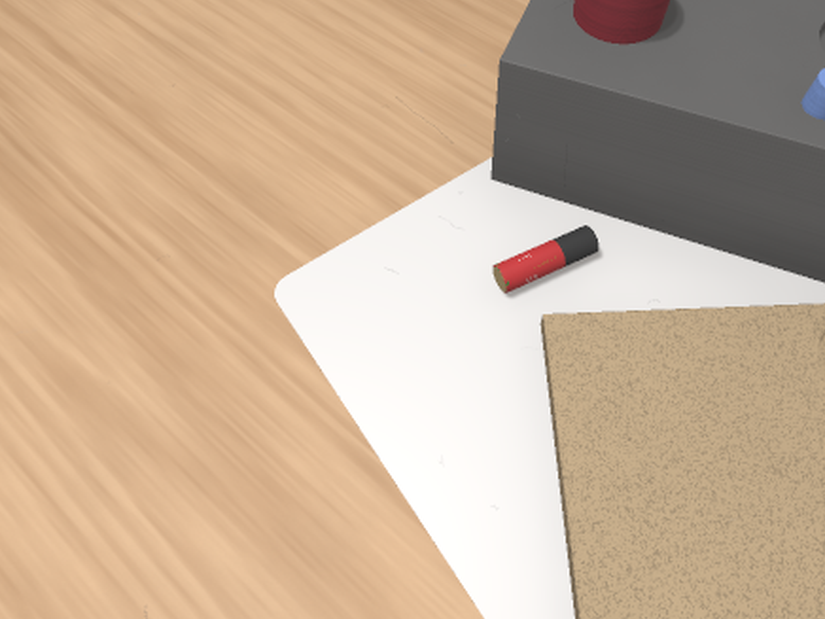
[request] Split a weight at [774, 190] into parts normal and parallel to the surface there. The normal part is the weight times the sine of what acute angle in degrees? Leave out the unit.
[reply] 0
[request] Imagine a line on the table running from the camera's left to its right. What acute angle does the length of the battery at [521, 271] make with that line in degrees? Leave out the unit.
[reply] 25
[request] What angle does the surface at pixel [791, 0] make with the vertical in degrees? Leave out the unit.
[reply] 90
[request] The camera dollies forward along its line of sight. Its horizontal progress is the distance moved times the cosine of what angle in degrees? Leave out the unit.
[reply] 63
